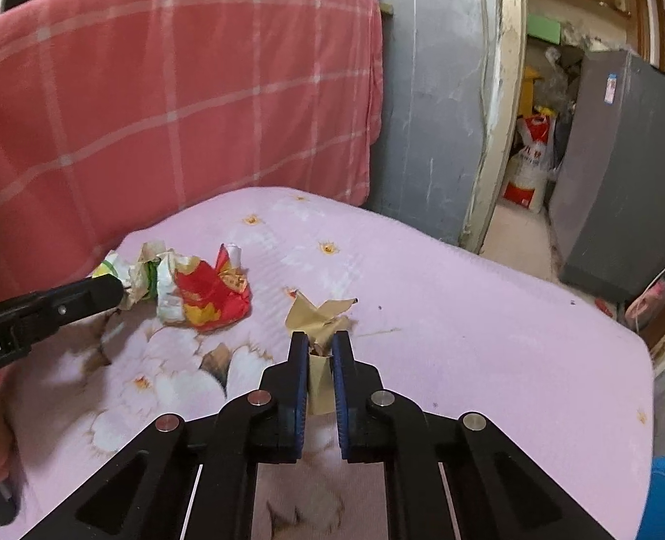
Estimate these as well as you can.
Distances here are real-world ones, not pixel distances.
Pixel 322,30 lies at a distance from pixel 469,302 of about 14.0 inches.
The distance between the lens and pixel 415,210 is 25.9 inches.
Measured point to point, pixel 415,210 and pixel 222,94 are 20.2 inches apart.
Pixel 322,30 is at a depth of 11.4 inches.
